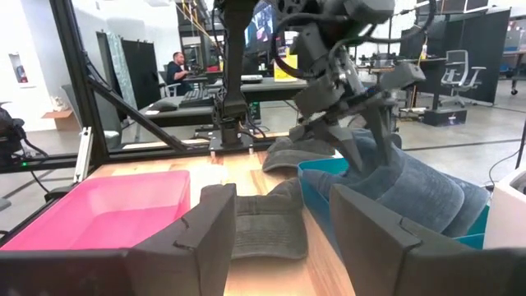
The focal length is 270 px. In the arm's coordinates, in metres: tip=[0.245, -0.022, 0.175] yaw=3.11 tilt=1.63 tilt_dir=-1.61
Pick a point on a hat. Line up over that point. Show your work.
Hat: at (411, 188)
Spot straight below the gripper: below the picture
Offset right in the picture ≈ 0.176 m
Offset up in the picture ≈ 0.206 m
Picture right, in the arm's axes = (cos(yaw), sin(yaw)) = (cos(3.11), sin(3.11)) = (-1.000, 0.032)
Picture up, in the arm's axes = (-sin(yaw), cos(yaw)) = (-0.032, -1.000)
Move = offset right × picture right + offset up × picture up = 0.176 × (-1.000, 0.032) + 0.206 × (-0.032, -1.000) = (-0.183, -0.200) m
Target = tip + move = (0.245, -0.022) + (-0.183, -0.200) = (0.062, -0.222) m
Distance to move = √((-0.183)² + (-0.200)²) = 0.271 m
Already lined up (within 0.02 m)? 0.271 ≥ 0.02, so no
